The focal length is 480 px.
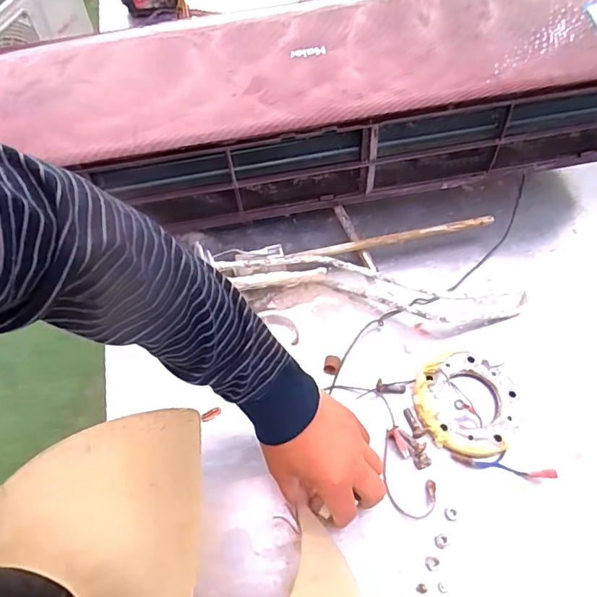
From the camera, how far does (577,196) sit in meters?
0.737

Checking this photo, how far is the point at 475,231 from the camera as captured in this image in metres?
0.697

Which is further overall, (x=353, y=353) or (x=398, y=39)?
(x=398, y=39)

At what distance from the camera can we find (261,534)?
49.2cm

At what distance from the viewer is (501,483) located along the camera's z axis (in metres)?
0.530

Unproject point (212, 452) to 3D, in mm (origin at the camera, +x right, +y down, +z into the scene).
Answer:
(-94, 169, 530)

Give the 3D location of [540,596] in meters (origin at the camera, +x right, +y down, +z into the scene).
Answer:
(0.242, 0.298, 0.482)

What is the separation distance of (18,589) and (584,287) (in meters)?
0.841

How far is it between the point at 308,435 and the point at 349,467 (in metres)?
0.047

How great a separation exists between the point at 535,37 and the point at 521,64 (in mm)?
49

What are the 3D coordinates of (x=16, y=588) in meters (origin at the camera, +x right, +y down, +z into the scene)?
(-0.344, 0.354, 0.587)

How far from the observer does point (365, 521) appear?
0.503 meters

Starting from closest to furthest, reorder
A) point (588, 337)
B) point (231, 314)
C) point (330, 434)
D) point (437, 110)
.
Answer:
point (231, 314)
point (330, 434)
point (437, 110)
point (588, 337)

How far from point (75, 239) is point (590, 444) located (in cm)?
57.8

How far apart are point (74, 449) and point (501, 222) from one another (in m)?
0.619

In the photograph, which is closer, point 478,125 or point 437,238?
point 478,125

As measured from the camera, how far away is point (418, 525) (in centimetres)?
50.0

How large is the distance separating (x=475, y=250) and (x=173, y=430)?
49.2cm

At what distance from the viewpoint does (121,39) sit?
689mm

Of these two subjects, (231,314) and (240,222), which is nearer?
(231,314)

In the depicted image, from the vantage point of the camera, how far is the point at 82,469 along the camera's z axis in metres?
0.419

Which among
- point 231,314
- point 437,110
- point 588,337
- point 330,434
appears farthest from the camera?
point 588,337

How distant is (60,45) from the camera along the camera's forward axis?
0.683m
